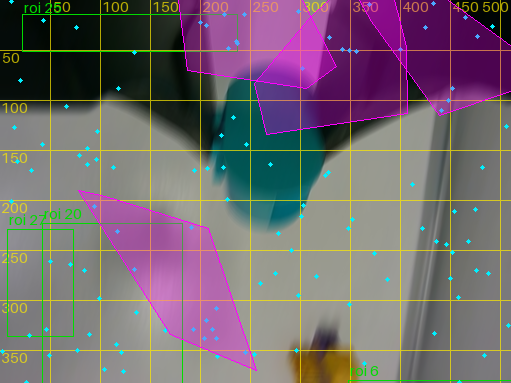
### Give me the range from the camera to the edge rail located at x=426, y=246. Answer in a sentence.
The camera sees the edge rail located at x=426, y=246 at a depth of 46 cm.

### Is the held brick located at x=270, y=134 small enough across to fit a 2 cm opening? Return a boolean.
False

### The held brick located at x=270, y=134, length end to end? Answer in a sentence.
Tip to tip, the held brick located at x=270, y=134 measures about 7 cm.

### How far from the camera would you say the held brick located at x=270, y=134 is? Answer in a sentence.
The held brick located at x=270, y=134 has a depth from the camera of 12 cm.

